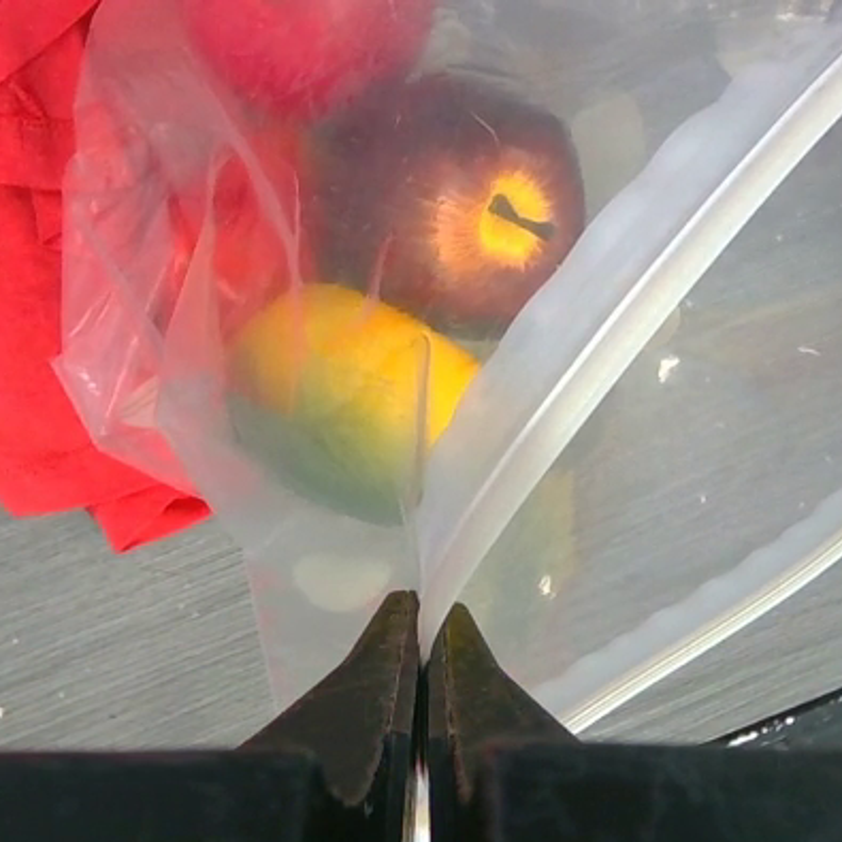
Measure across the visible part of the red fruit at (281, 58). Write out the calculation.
Actual size ≈ 6.9 cm
Edge pixels: (205, 58), (416, 58)
Apparent size = 416 - 205 = 211 px
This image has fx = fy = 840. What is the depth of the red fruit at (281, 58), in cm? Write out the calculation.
Distance from the camera = focal length × actual size / apparent size = 840 × 6.9 / 211 = 27.5 cm
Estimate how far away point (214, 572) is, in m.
0.344
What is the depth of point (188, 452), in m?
0.286
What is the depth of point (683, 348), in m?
0.348
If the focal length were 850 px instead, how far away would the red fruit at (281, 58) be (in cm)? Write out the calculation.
Distance from the camera = focal length × actual size / apparent size = 850 × 6.9 / 211 = 27.8 cm
